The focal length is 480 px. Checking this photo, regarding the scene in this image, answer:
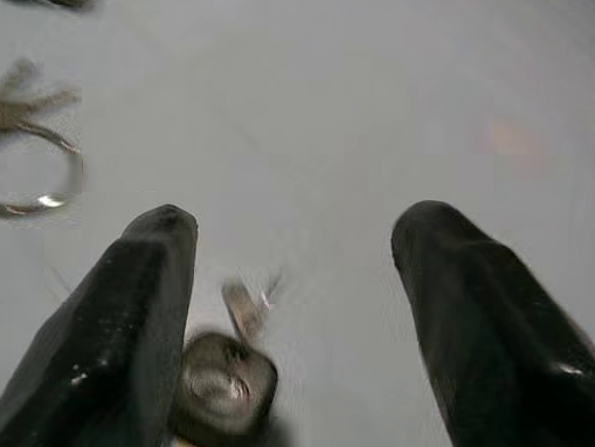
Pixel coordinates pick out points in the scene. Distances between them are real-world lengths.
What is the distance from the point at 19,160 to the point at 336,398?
139 mm

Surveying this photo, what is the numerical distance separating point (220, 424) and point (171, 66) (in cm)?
17.0

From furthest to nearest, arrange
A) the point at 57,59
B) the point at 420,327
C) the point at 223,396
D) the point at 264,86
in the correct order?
1. the point at 264,86
2. the point at 57,59
3. the point at 223,396
4. the point at 420,327

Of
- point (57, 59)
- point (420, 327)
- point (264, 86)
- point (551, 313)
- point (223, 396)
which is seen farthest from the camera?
point (264, 86)

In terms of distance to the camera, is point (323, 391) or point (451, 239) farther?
point (323, 391)

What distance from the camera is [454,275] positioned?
0.078 metres

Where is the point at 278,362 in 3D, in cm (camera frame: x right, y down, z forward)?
(-0.6, 4.6, 15.9)

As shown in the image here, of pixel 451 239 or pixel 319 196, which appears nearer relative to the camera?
pixel 451 239

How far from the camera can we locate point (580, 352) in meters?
0.063

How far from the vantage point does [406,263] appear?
0.100 metres

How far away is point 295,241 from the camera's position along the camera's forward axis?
196mm

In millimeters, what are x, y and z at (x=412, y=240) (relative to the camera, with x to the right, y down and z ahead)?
(23, 3, 97)

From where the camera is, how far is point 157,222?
0.088 meters

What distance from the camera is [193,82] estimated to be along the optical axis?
231mm

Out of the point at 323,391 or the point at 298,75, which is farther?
the point at 298,75

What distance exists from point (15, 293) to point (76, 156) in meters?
0.060

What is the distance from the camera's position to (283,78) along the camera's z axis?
0.864 feet

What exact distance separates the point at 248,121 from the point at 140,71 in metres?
0.056

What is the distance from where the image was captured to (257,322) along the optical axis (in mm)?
166

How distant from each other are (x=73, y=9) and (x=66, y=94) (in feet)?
0.209

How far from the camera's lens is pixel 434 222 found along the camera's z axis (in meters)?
0.094

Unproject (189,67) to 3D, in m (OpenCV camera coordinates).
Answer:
(-0.055, -0.079, 0.236)
